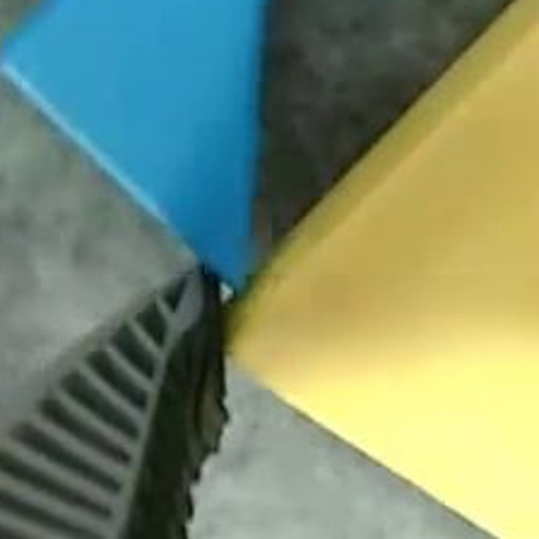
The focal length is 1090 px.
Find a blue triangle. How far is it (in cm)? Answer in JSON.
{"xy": [157, 63], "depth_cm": 9.9}
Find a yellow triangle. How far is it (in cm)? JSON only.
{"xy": [520, 277], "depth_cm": 11.0}
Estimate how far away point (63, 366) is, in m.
0.10
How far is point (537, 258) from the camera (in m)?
0.11
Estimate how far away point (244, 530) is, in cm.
13.2
